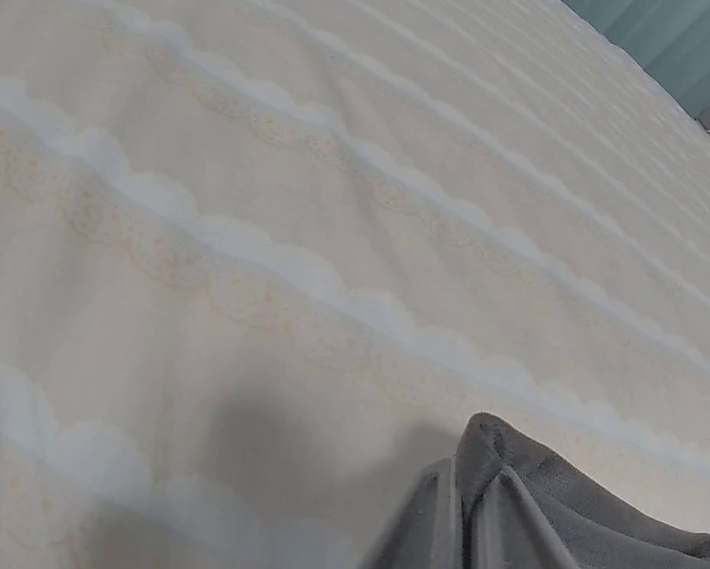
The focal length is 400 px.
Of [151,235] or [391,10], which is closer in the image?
[151,235]

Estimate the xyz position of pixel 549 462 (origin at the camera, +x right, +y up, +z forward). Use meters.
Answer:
(0.064, -0.063, 0.120)

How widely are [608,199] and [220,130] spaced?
273mm

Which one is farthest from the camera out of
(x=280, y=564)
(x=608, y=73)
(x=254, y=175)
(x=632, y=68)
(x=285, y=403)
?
(x=632, y=68)

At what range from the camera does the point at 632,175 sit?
32.0 cm

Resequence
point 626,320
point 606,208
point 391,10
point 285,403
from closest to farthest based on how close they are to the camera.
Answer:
point 285,403 < point 626,320 < point 606,208 < point 391,10

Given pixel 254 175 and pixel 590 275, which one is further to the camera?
pixel 590 275

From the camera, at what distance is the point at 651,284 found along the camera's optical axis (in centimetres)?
22.8

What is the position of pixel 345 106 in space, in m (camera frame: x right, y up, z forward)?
(-0.007, 0.089, 0.192)

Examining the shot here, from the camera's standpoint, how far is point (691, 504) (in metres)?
0.14

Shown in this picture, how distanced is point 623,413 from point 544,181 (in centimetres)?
15.4

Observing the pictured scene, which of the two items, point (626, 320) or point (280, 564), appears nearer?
point (280, 564)

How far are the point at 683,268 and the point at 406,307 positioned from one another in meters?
0.29

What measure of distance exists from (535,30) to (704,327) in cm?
46.2

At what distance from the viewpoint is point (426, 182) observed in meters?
0.19

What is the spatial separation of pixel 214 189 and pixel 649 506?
226 mm

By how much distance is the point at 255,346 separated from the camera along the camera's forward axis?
119 mm

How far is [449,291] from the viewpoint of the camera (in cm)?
15.7

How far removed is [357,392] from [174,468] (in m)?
0.06

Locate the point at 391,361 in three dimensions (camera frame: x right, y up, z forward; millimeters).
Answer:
(12, -26, 133)

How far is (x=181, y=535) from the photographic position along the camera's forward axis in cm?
8.8

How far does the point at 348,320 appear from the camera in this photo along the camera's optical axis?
13.5cm

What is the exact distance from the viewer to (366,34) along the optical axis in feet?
0.79
